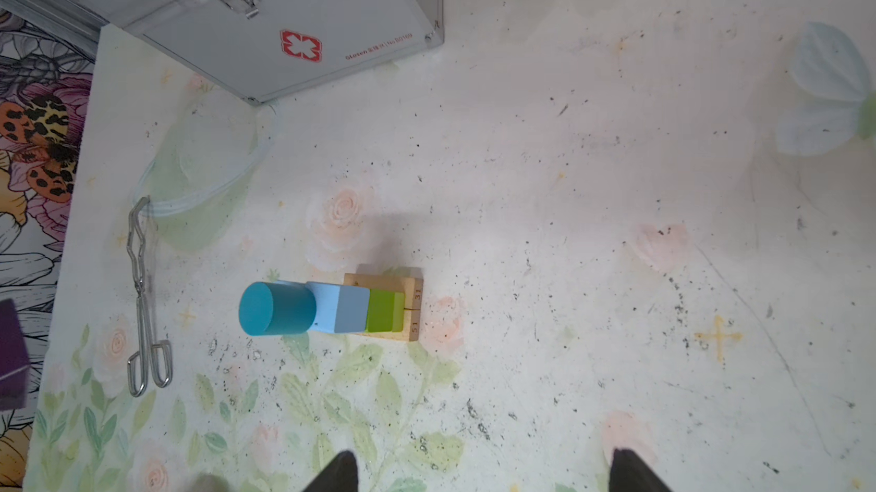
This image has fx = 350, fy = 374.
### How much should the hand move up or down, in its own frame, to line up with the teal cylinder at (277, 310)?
2.3 cm down

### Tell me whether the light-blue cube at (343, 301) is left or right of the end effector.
Left!

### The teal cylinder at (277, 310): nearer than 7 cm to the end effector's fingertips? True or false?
false

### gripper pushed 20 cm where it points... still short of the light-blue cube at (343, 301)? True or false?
false

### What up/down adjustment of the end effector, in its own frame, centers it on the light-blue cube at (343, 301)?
3.1 cm down

